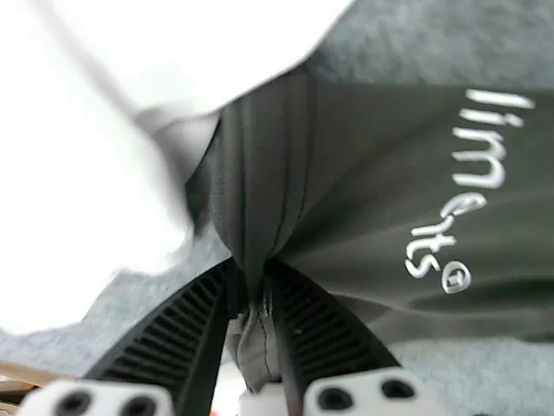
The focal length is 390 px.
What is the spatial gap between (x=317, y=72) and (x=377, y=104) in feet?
0.07

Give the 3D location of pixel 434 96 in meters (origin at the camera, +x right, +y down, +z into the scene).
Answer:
(0.053, -0.034, 0.125)

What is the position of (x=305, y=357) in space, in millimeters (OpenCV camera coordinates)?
(8, 34, 86)

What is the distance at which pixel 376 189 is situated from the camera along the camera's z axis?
14.4 cm

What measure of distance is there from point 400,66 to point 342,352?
8.8 cm

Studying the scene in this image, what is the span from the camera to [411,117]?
12.9 centimetres

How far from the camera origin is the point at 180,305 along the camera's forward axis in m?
0.10

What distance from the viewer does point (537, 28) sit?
0.12 meters

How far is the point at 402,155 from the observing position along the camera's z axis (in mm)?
137

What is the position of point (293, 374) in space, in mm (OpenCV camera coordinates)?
(5, 36, 84)

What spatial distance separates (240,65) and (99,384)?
0.287 feet

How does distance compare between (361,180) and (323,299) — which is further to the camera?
(361,180)

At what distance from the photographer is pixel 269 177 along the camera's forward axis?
0.445 ft

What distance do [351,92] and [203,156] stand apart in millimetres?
55

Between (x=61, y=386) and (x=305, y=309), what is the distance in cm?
5.7

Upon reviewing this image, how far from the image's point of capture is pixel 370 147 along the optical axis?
0.441ft

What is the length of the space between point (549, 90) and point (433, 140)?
39 mm

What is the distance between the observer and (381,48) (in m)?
0.12

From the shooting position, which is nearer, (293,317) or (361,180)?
(293,317)

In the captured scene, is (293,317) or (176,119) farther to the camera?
(176,119)

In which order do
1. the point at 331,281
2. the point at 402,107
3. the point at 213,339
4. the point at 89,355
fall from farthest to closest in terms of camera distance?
the point at 89,355 > the point at 331,281 > the point at 402,107 > the point at 213,339

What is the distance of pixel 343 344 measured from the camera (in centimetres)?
8.9

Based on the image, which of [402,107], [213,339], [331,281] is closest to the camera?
[213,339]
